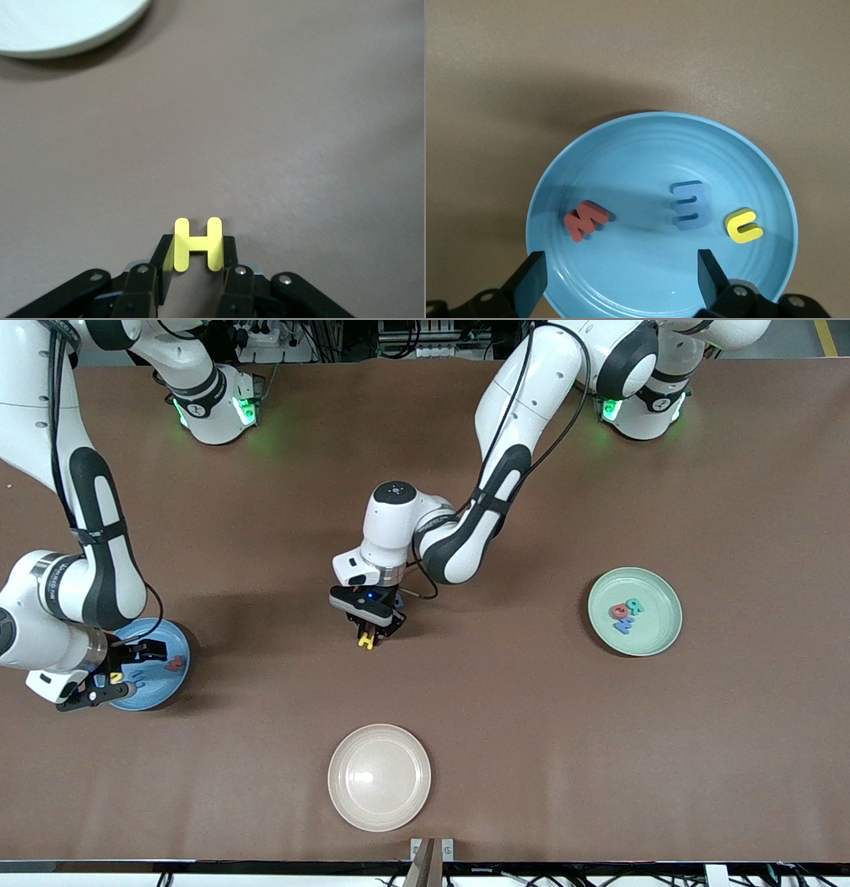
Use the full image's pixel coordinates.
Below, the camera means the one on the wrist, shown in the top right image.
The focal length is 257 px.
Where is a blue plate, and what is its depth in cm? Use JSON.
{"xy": [558, 192], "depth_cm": 19.3}
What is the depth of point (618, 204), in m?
0.203
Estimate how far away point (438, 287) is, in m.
0.232
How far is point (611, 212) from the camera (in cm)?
20.5
